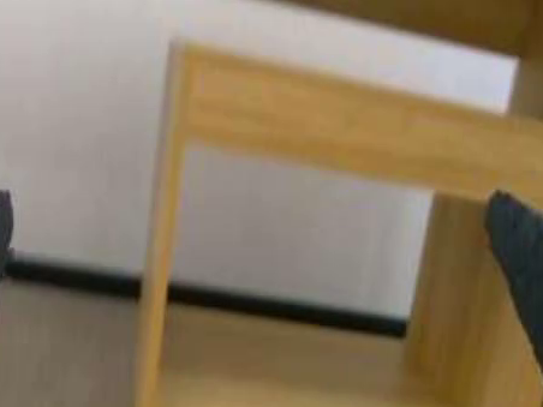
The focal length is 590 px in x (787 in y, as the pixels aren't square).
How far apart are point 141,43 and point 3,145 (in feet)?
1.163

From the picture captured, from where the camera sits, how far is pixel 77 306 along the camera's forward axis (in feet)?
3.986

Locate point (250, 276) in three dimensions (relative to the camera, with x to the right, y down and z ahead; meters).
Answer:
(-0.057, 0.132, 1.368)

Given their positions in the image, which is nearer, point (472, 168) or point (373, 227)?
point (472, 168)

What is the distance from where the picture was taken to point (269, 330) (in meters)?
1.109

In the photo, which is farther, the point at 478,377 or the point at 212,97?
the point at 478,377

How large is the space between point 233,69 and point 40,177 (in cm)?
73.4

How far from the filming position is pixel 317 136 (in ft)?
2.428

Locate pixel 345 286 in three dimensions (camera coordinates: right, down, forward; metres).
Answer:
(0.171, 0.153, 1.421)

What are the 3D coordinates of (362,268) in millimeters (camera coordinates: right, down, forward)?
(211, 120, 1426)

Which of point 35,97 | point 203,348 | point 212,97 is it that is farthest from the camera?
point 35,97

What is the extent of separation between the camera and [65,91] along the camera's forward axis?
124.4 centimetres

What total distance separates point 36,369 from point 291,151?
0.567 meters

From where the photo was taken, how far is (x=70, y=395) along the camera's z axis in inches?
36.73

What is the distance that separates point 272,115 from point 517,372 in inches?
19.23

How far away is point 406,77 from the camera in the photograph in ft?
4.587

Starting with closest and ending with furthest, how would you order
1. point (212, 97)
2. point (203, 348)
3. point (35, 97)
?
point (212, 97), point (203, 348), point (35, 97)

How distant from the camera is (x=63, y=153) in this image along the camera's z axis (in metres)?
1.258

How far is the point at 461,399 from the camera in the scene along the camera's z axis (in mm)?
1017

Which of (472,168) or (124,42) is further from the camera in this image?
(124,42)

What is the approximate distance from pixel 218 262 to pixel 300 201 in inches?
8.77

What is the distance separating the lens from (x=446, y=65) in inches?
55.76

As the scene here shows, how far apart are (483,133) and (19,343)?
2.731 ft
